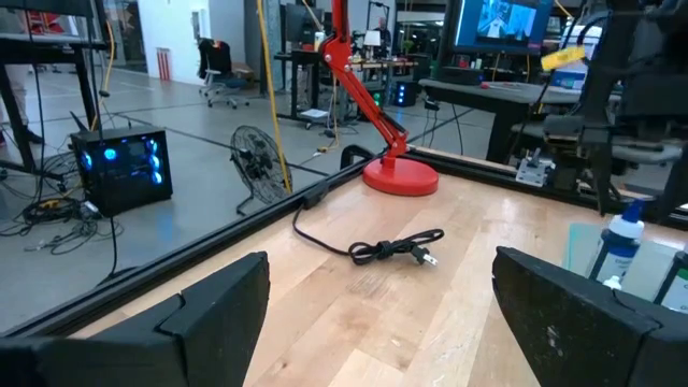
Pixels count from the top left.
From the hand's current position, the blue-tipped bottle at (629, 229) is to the right.
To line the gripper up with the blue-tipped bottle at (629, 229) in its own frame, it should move 26.3 centimetres to the right and 8.8 centimetres down.
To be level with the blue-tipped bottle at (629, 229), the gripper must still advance 20.7 centimetres.
